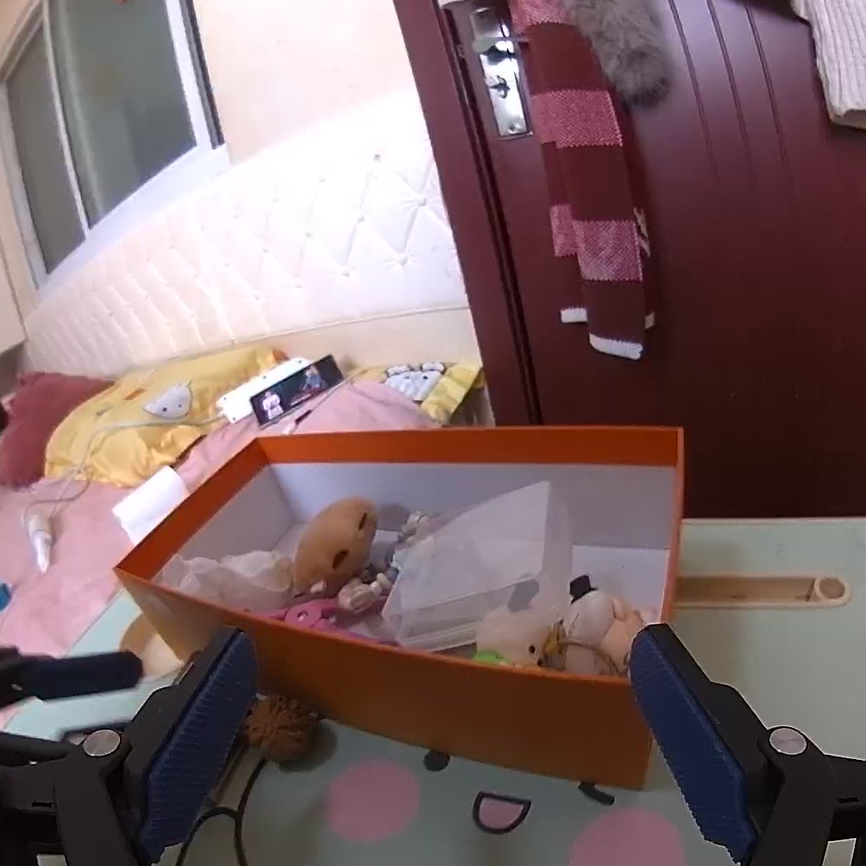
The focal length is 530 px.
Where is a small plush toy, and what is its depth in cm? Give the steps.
Location: (335, 544)
Edge pixels: (320, 596), (347, 498)
Apparent span = √((347 - 320)² + (596 - 498)²) = 102 px
Actual span ≈ 5.2 cm
Depth = focal length · actual span / apparent span = 530 · 5.2 / 102 = 27.0 cm
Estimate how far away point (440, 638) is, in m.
0.202
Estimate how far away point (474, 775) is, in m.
0.171
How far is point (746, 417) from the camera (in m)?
0.631
